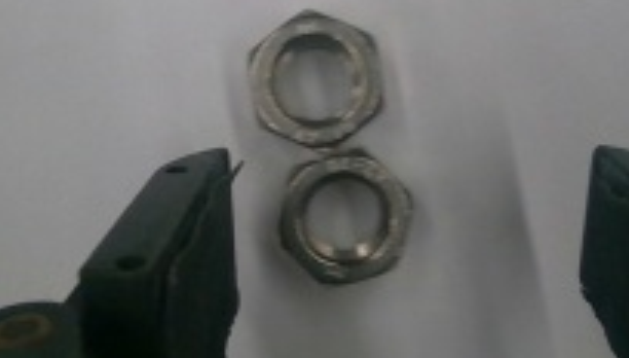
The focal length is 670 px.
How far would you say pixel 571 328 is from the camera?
4.76 inches

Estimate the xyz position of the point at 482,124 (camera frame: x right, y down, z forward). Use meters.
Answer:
(0.030, -0.010, 0.119)

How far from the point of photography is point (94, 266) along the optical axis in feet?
0.22

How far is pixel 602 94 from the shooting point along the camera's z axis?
0.12m

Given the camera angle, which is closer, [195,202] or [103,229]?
[195,202]

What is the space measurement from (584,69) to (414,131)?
0.108 ft

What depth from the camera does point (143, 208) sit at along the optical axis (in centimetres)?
7.9

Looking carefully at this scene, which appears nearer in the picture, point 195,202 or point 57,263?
point 195,202

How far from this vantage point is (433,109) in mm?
119

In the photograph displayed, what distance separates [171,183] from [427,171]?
2.04 inches

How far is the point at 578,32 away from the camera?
0.12 metres

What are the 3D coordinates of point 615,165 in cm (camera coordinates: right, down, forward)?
(4.0, -0.2, 8.8)

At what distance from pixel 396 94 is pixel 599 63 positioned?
3.7 centimetres

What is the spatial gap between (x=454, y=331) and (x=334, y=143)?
0.04m

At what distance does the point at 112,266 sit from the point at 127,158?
57 millimetres

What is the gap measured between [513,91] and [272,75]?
0.04 meters

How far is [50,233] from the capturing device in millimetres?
122

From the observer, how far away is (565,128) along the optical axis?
0.12 metres

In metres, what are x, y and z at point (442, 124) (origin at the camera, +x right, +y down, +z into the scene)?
(0.023, -0.010, 0.119)

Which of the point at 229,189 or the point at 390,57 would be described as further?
the point at 390,57

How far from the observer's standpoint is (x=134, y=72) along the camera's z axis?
120 millimetres
